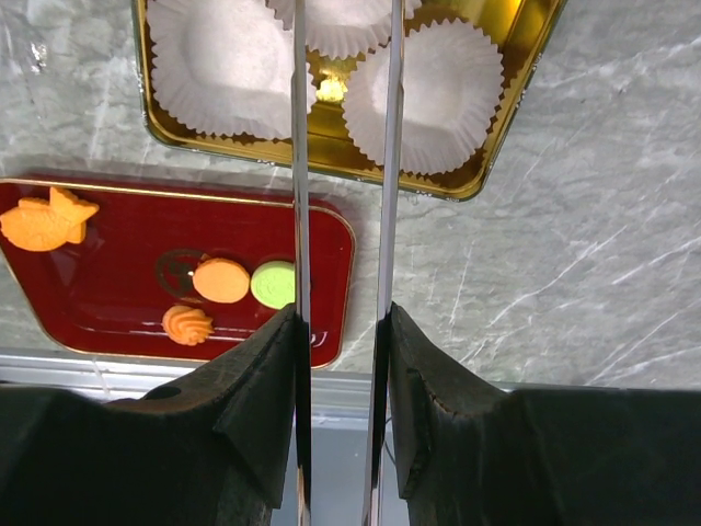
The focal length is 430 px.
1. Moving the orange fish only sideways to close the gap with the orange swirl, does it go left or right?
right
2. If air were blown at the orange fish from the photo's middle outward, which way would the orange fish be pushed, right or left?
left
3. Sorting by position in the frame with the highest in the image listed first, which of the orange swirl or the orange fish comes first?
the orange fish
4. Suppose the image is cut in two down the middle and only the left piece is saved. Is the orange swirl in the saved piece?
yes
